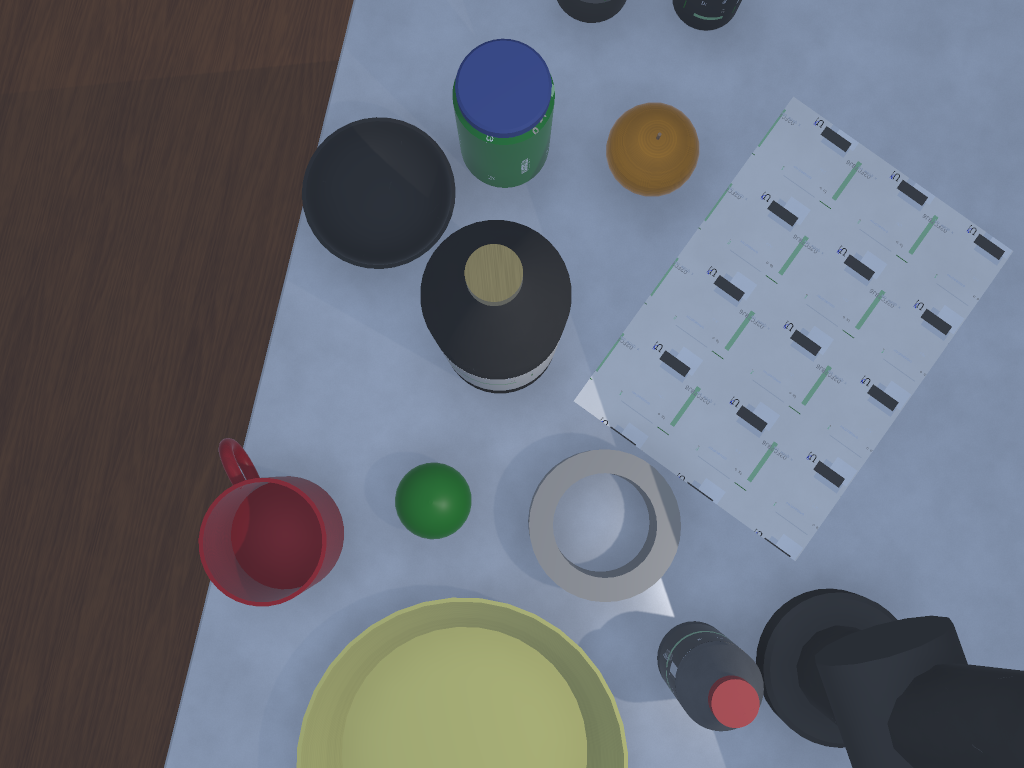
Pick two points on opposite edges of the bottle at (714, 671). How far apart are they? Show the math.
Real span: about 5.4 cm
Edge pixels: (681, 705), (738, 648)
Span in the image = sqrt((738 - 681)^2 + (705 - 648)^2) = 81 px
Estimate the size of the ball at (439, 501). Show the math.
Real span: about 5.6 cm
Edge pixels: (395, 501), (471, 501)
Span in the image = 471 - 395 = 76 px
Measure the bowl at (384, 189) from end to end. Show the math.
Real span: about 11.6 cm
Edge pixels: (310, 227), (446, 159)
Span in the image = sqrt((446 - 310)^2 + (227 - 159)^2) = 152 px
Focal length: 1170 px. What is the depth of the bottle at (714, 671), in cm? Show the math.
Depth = focal length * real span / span in the image = 1170 * 5.4 / 81 = 78.0 cm
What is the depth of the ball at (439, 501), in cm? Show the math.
Depth = focal length * real span / span in the image = 1170 * 5.6 / 76 = 86.2 cm
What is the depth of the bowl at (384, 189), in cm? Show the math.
Depth = focal length * real span / span in the image = 1170 * 11.6 / 152 = 89.3 cm
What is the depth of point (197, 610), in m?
1.744
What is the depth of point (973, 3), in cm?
92.4
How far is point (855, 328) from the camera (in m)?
0.907
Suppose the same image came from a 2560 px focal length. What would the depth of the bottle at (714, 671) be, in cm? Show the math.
Depth = focal length * real span / span in the image = 2560 * 5.4 / 81 = 170.7 cm
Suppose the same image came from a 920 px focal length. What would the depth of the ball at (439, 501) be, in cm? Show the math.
Depth = focal length * real span / span in the image = 920 * 5.6 / 76 = 67.8 cm
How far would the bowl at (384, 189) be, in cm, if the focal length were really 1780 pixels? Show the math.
Depth = focal length * real span / span in the image = 1780 * 11.6 / 152 = 135.8 cm
